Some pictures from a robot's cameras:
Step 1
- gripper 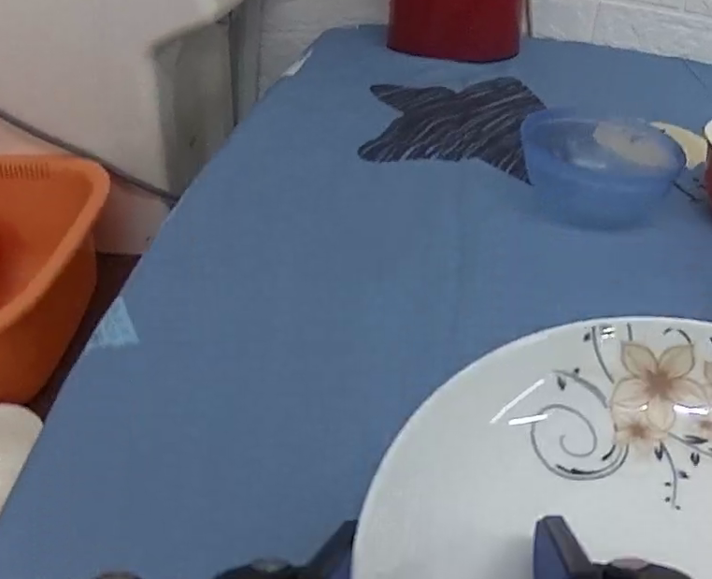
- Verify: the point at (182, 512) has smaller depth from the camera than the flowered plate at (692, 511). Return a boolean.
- False
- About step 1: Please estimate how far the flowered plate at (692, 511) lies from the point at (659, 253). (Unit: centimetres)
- 23.9 cm
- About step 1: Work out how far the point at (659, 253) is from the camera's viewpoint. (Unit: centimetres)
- 37.7 cm
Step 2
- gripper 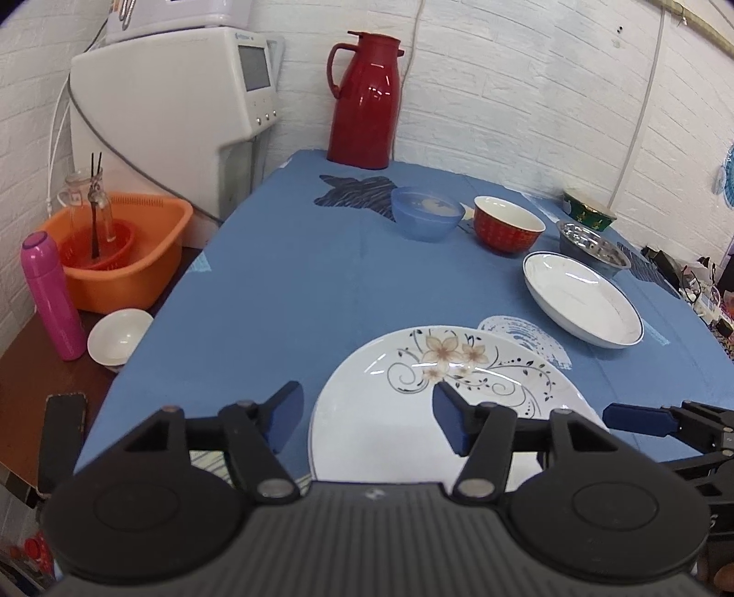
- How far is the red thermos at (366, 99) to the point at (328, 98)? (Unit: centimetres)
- 14.3 cm
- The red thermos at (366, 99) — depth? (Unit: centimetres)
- 60.1 cm
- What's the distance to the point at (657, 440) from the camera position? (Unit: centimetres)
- 23.0 cm
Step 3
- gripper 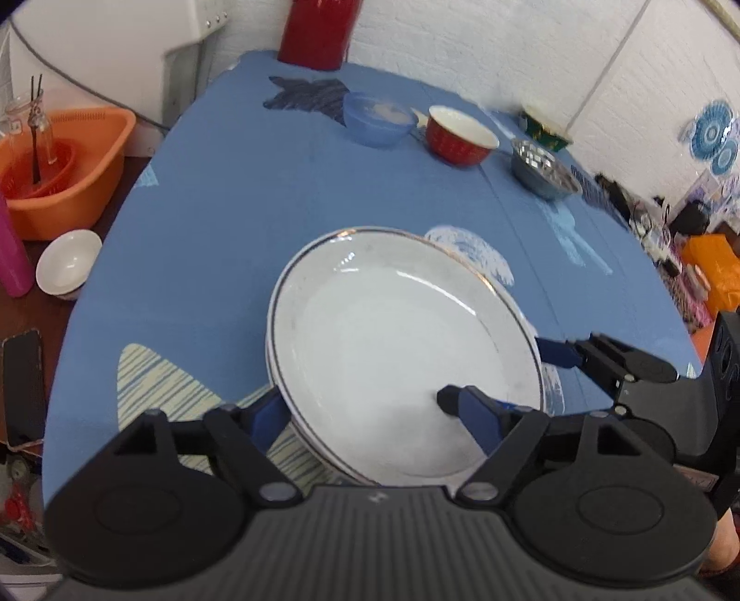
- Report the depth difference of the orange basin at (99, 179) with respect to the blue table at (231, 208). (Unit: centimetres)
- 7.4 cm
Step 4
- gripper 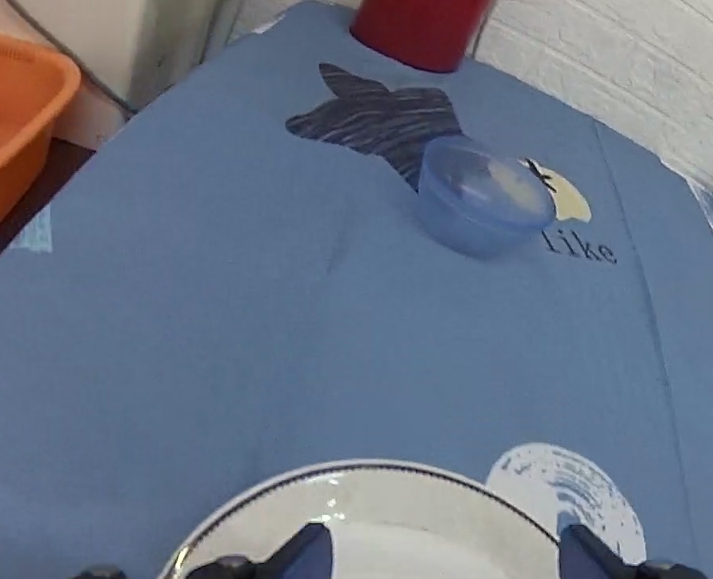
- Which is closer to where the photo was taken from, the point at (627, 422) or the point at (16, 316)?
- The point at (16, 316)
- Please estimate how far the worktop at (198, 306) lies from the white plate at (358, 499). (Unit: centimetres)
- 14.1 cm
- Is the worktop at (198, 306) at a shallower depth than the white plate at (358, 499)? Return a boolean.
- False
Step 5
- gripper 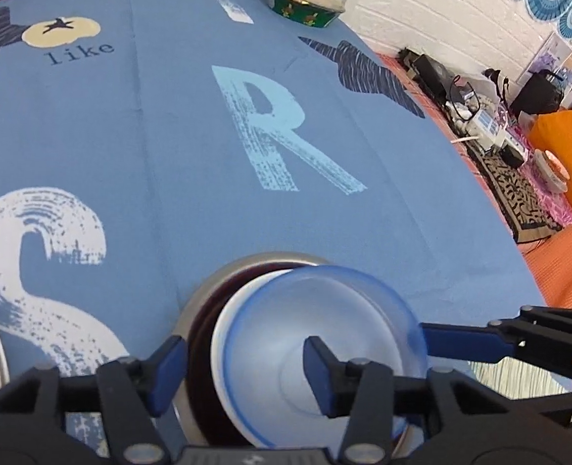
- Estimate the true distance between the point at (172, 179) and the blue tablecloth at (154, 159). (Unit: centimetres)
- 2.6 cm
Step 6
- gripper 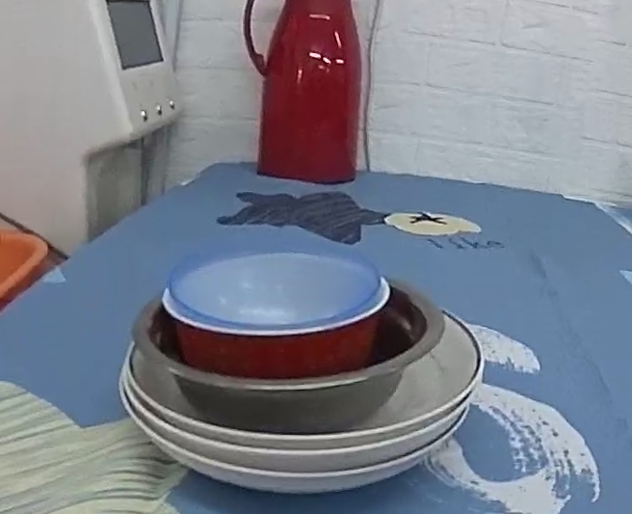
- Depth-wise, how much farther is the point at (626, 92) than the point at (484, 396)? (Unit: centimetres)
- 57.9 cm
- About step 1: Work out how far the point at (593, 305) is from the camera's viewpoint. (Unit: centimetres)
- 33.6 cm
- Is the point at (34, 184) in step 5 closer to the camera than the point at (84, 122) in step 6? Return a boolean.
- True
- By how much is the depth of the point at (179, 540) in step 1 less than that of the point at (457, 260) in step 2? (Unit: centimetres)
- 18.4 cm
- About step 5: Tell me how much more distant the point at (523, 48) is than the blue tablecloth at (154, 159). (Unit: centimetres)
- 73.6 cm
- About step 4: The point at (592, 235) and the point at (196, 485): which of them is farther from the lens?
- The point at (592, 235)
